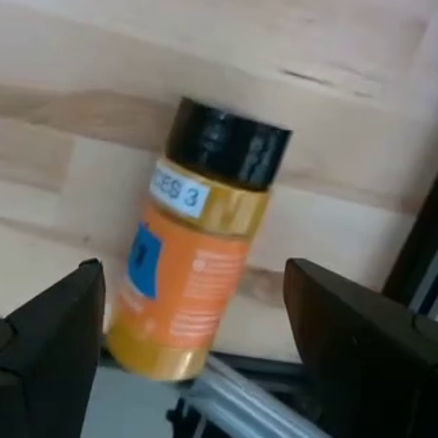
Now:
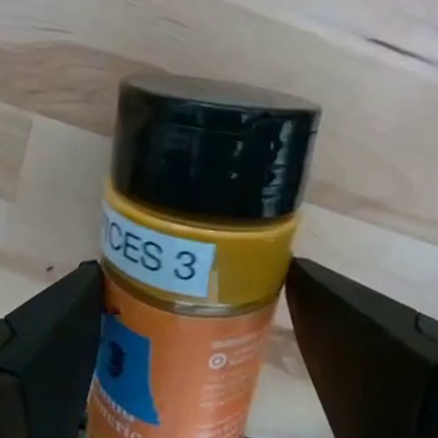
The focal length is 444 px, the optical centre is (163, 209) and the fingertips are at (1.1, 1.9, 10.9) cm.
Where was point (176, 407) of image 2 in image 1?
[167, 291]
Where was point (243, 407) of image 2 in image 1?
[215, 311]
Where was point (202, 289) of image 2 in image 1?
[198, 213]
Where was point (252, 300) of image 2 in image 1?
[232, 232]
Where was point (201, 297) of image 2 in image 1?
[196, 218]
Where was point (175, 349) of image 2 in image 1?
[174, 250]
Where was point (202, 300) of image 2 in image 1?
[197, 220]
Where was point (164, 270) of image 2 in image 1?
[179, 198]
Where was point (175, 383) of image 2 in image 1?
[170, 273]
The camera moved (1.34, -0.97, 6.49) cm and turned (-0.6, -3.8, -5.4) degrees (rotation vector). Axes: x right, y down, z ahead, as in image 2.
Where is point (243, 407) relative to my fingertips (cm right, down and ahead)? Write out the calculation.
Same point in image 1: (215, 311)
Lens distortion: small
Without the rotation = (215, 311) rotated by (0.6, 3.8, 5.4) degrees = (235, 313)
Shift in y = 313 - 407 = -94 px
Pixels from centre = 313 - 209 = 104 px
Depth = (focal length * move down - pixels from centre * move ahead) / shift = (444 * (-0.97) - 104 * 6.49) / (-94) = (-430.68 - 674.96) / (-94) = -1105.64 / (-94) = 11.8 cm
Right of the camera = (x - centre x) * depth / focal length = (243 - 163) * 11.8 / 444 = 2.1 cm
Down from the camera = (y - centre y) * depth / focal length = (407 - 209) * 11.8 / 444 = 5.3 cm
From the fingertips = (right, down, depth) - fingertips = (2.1, 5.3, 11.8) - (1.1, 1.9, 10.9) = (1.0, 3.4, 0.9) cm
If I closed now, would that point be between the fingertips? no
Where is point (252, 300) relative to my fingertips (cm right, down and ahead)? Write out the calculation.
Same point in image 1: (232, 232)
Lens distortion: small
Without the rotation = (232, 232) rotated by (0.6, 3.8, 5.4) degrees = (260, 235)
Shift in y = 235 - 300 = -65 px
Pixels from centre = 235 - 209 = 26 px
Depth = (focal length * move down - pixels from centre * move ahead) / shift = (444 * (-0.97) - 26 * 6.49) / (-65) = (-430.68 - 168.74) / (-65) = -599.42 / (-65) = 9.2 cm
Right of the camera = (x - centre x) * depth / focal length = (252 - 163) * 9.2 / 444 = 1.8 cm
Down from the camera = (y - centre y) * depth / focal length = (300 - 209) * 9.2 / 444 = 1.9 cm
From the fingertips = (right, down, depth) - fingertips = (1.8, 1.9, 9.2) - (1.1, 1.9, 10.9) = (0.7, 0.0, -1.7) cm
If I closed now, would that point be between the fingertips? yes
